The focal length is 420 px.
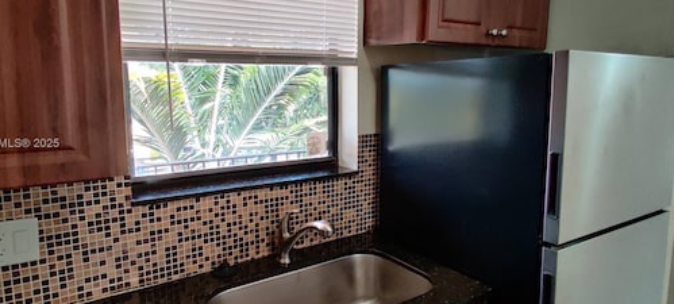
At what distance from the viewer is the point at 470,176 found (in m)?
1.43

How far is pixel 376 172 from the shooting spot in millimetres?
1843

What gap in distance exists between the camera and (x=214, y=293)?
132 cm

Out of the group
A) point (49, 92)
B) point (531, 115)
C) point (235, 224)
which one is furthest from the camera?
point (235, 224)

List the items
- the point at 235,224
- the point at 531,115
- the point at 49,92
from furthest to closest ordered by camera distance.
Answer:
the point at 235,224
the point at 531,115
the point at 49,92

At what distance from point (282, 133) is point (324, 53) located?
1.22 feet

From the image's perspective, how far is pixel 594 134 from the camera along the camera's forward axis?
4.17 feet

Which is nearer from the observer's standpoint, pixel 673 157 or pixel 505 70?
pixel 505 70

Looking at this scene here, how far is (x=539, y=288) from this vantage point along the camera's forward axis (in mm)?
1291

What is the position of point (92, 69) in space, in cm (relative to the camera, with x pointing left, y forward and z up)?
(49, 82, 17)

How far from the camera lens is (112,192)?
1.23 metres

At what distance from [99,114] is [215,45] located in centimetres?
59

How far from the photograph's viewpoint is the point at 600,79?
126 cm

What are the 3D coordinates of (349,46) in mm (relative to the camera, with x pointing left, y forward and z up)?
(-46, 1668, 417)

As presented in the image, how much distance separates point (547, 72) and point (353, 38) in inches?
29.3

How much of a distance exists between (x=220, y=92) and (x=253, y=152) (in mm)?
267

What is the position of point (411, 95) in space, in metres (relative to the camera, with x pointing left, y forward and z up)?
(-0.28, 1.61, 0.22)

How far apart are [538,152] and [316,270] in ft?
2.78

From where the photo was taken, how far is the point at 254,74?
1630 millimetres

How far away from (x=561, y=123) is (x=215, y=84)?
1.14 meters

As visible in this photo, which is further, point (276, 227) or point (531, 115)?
point (276, 227)

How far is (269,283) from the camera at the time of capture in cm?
145

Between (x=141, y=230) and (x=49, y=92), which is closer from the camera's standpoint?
(x=49, y=92)
